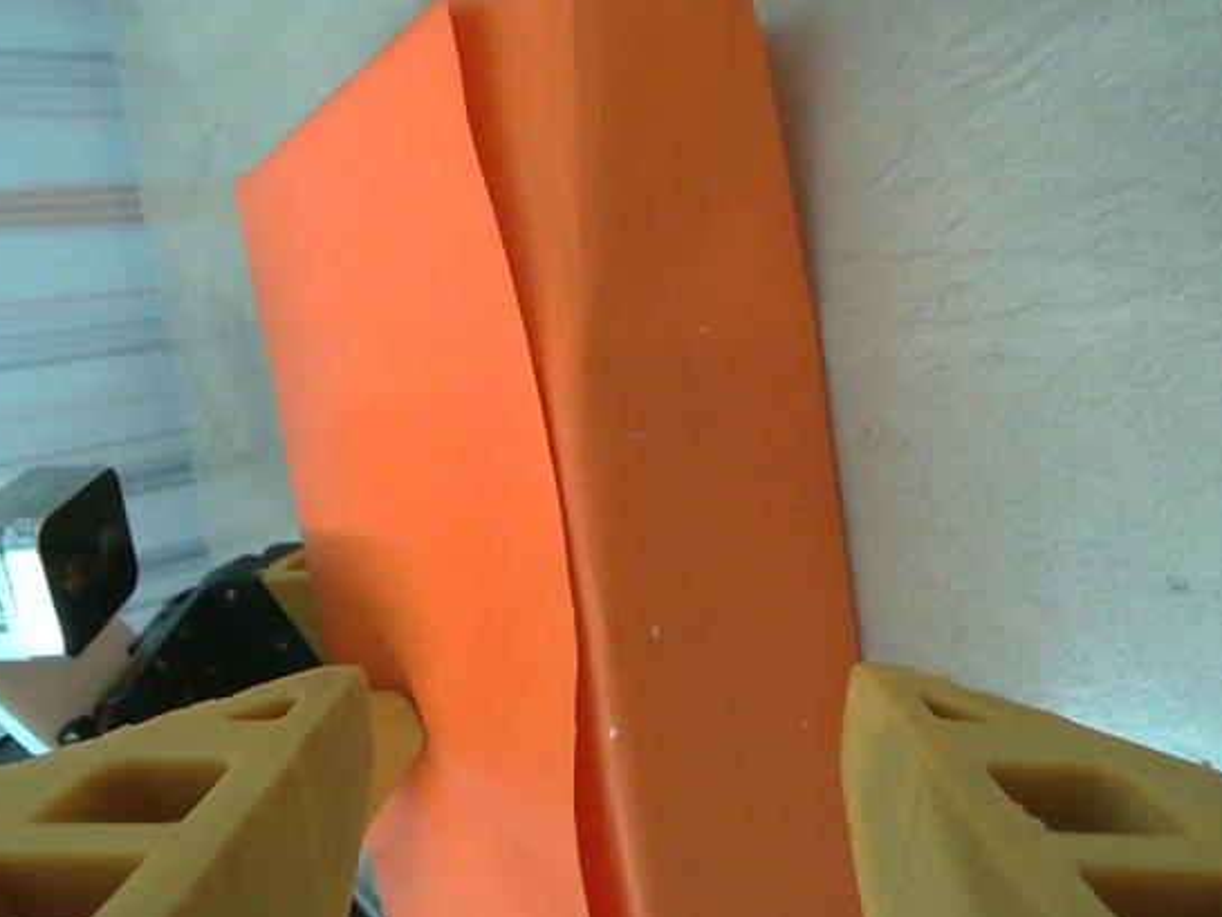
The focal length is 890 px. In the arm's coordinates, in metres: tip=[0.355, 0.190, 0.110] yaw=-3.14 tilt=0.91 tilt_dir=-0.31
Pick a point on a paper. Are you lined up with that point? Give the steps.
Paper: pixel (563, 413)
Spot straight below the gripper: (1054, 502)
Gap right in the picture ≈ -0.050 m
Gap up in the picture ≈ 0.017 m
Picture right, in the arm's axes = (cos(yaw), sin(yaw)) = (cos(-3.14), sin(-3.14)) = (-1.000, -0.002)
Picture up, in the arm's axes = (-sin(yaw), cos(yaw)) = (0.002, -1.000)
Move = gap right × picture right + gap up × picture up = -0.050 × (-1.000, -0.002) + 0.017 × (0.002, -1.000) = (0.050, -0.017) m
Target = tip + move = (0.355, 0.190) + (0.050, -0.017) = (0.405, 0.173) m
Distance to move = √(0.050² + (-0.017)²) = 0.053 m
Lined up (within 0.02 m)? 0.053 ≥ 0.02, so no
